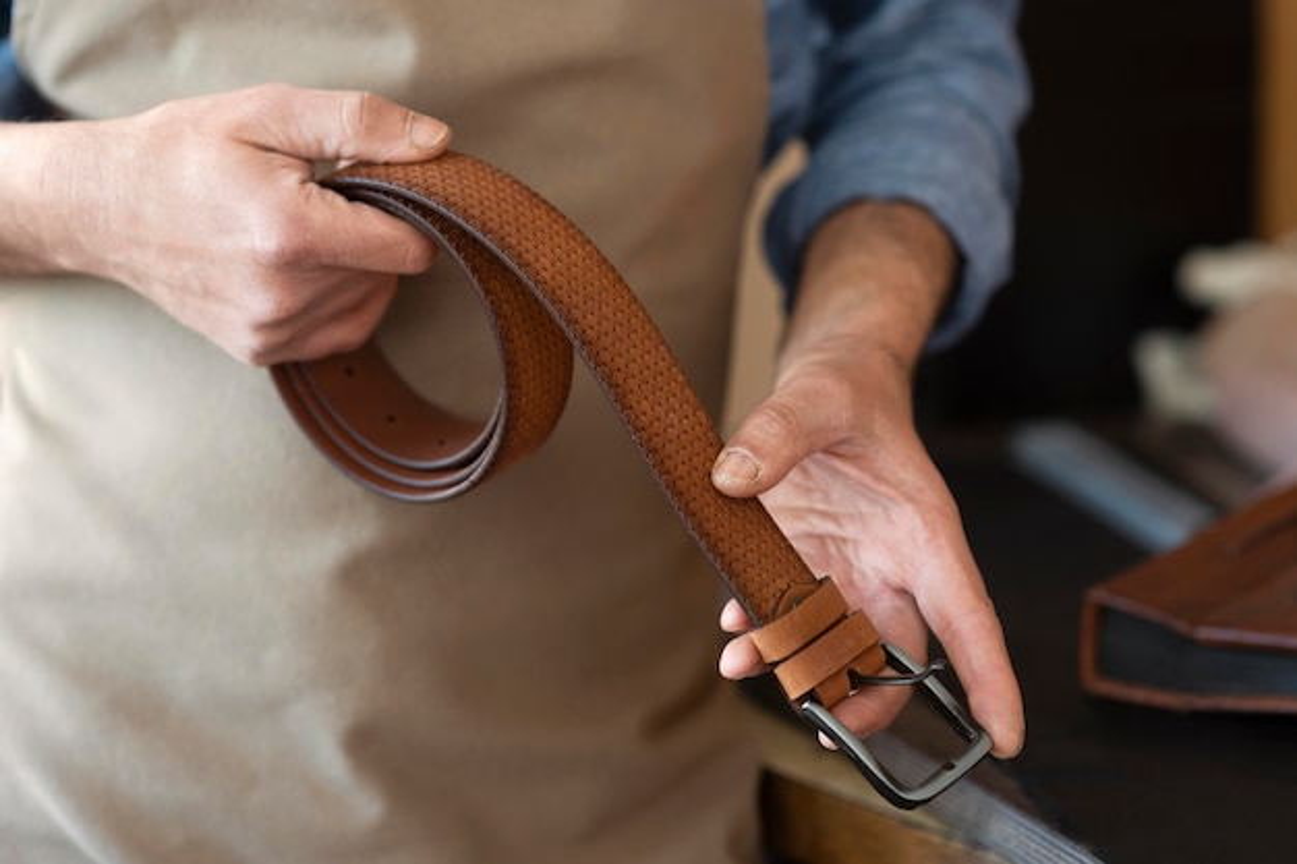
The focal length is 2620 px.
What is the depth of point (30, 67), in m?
1.089
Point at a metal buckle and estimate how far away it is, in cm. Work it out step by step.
Location: (877, 767)
Edge pixels: (802, 707), (985, 755)
Apparent size = √((985 − 802)² + (755 − 707)²) = 189 px
True size ≈ 7.0 cm
Depth = focal length × true size / apparent size = 2620 × 7.0 / 189 = 97.0 cm
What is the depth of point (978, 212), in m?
1.262
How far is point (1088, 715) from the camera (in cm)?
120.8
